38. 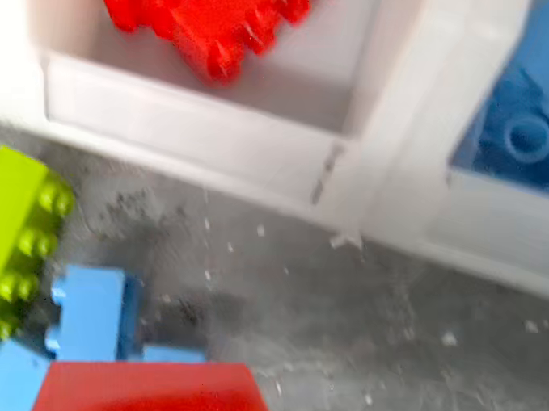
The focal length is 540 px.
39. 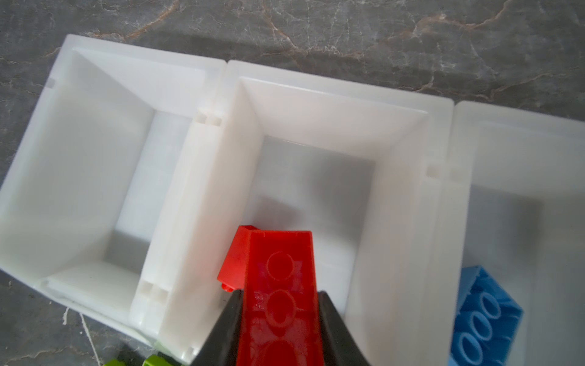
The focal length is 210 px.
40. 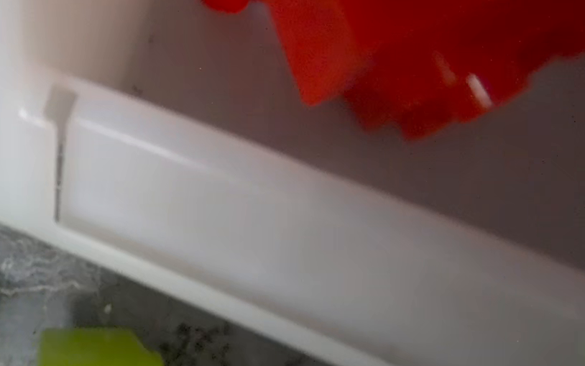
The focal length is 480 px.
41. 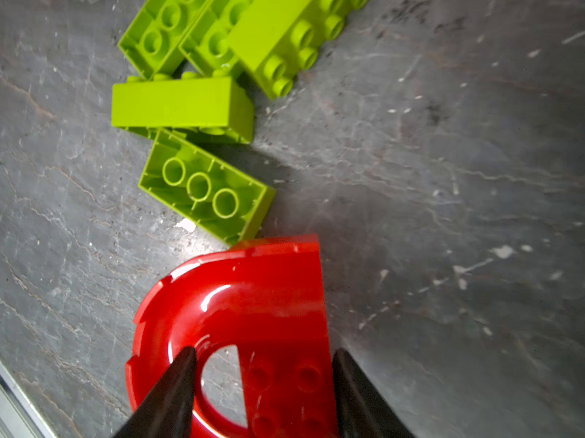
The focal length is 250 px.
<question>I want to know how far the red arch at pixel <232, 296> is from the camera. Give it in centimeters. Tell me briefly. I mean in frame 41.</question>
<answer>8.7 cm from the camera.</answer>
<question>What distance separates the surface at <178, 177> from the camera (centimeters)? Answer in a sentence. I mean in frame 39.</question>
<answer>The depth is 11.1 cm.</answer>
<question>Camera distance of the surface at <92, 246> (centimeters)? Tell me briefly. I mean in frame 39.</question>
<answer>18.0 cm or so.</answer>
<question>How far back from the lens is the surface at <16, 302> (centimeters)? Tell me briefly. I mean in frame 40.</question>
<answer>9.1 cm, roughly.</answer>
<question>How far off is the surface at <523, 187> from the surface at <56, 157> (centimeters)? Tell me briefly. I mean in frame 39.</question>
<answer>About 32.4 cm, straight-line.</answer>
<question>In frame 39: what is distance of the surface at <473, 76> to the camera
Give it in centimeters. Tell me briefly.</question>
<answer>Around 17.7 cm.</answer>
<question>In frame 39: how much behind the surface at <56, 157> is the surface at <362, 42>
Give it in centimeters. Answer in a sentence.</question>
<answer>That's about 5.4 cm.</answer>
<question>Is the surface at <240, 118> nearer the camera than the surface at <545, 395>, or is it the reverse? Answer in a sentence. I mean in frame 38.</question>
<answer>The surface at <240, 118> sits closer.</answer>
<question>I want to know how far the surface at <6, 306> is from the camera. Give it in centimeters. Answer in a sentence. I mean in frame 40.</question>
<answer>I'd say 9.0 cm.</answer>
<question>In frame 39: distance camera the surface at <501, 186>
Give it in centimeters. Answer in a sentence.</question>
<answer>It's about 14.9 cm away.</answer>
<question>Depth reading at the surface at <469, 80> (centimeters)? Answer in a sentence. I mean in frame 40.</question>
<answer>I'd say 8.0 cm.</answer>
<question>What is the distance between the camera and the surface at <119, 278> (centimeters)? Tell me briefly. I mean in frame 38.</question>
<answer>16.5 cm from the camera.</answer>
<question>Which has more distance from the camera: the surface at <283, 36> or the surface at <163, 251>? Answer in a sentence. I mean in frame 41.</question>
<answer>The surface at <163, 251> is more distant.</answer>
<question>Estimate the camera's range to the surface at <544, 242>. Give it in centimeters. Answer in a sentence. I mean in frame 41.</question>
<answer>The surface at <544, 242> sits about 11.3 cm away.</answer>
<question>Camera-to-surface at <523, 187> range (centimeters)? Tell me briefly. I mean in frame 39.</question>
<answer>About 14.1 cm.</answer>
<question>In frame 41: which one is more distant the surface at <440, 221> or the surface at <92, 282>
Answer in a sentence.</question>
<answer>The surface at <92, 282> is further.</answer>
